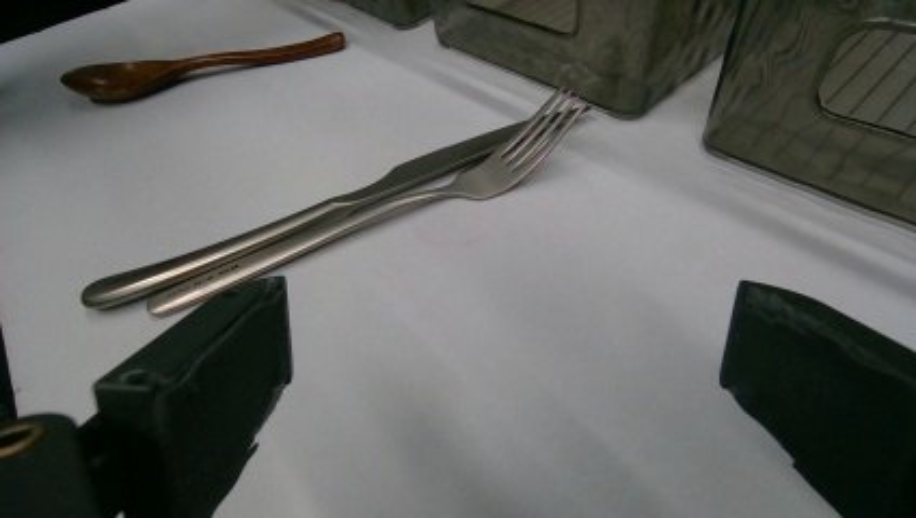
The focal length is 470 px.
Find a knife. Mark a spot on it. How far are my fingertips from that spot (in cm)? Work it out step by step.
Where the fingertips would meet: pixel (494, 286), depth ~ 11.2 cm
Knife: pixel (132, 285), depth ~ 18.7 cm
Forward = object depth - fingertip depth = 18.7 - 11.2 = 7.5 cm
Right of the fingertips ~ -13.9 cm
Down from the fingertips ~ 0.5 cm
Straight-line distance = sqrt(forward**2 + right**2 + down**2) = sqrt(7.5**2 + (-13.9)**2 + 0.5**2) = 15.8 cm
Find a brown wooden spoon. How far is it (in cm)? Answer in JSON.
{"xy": [113, 80], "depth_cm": 30.0}
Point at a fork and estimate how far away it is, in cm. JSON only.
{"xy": [487, 180], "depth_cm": 20.2}
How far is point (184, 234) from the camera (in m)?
0.216
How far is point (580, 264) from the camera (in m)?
0.170
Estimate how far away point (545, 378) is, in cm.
14.5
